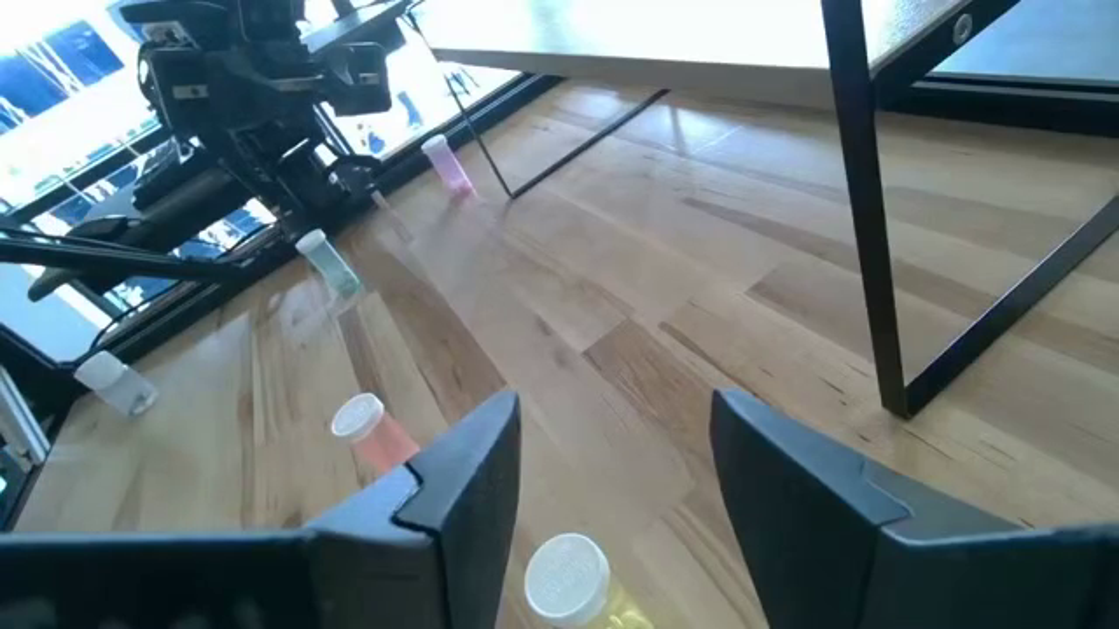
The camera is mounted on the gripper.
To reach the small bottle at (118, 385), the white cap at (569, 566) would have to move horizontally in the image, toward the left.
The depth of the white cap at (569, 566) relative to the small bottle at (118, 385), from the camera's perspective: closer.
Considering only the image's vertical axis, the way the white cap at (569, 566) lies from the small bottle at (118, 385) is down.
